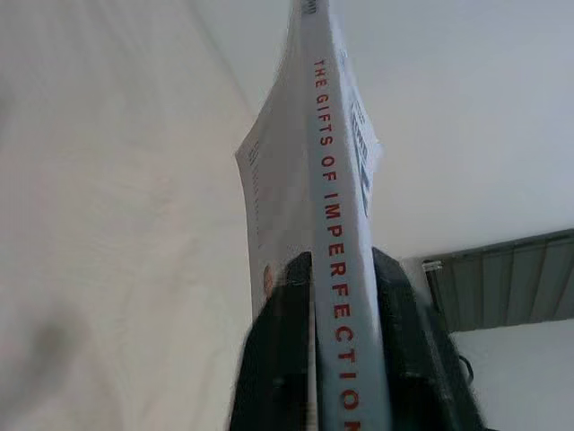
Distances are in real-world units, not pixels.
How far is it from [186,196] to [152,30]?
11.93 inches

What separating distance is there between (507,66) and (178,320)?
34.23 inches

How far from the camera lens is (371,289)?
7.4 cm

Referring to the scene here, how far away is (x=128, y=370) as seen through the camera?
37.6 centimetres

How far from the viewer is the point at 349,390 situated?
2.55 inches

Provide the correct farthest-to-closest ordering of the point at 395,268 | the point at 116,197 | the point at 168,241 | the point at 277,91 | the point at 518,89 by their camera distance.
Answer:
the point at 518,89
the point at 168,241
the point at 116,197
the point at 277,91
the point at 395,268

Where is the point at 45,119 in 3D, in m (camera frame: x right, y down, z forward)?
(-0.251, -0.097, 0.368)

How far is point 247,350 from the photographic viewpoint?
2.75 inches

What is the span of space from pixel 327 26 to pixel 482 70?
0.868 meters

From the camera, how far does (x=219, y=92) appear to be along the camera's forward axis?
2.829ft

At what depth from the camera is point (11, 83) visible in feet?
1.127

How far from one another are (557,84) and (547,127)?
0.361ft

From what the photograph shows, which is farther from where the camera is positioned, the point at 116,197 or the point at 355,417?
the point at 116,197

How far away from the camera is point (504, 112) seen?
896 mm

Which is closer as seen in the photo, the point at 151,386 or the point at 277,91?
the point at 277,91

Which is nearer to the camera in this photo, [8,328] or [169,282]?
[8,328]

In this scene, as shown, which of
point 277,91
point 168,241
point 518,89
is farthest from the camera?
point 518,89

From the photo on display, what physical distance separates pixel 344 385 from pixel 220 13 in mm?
900

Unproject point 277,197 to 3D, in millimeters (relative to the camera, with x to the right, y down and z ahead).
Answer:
(-6, -8, 158)

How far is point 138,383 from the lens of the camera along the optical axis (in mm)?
382

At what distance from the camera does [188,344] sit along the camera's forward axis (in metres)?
0.481

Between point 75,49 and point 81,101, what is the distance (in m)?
0.071

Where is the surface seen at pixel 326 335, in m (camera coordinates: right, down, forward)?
(0.007, 0.023, 0.070)
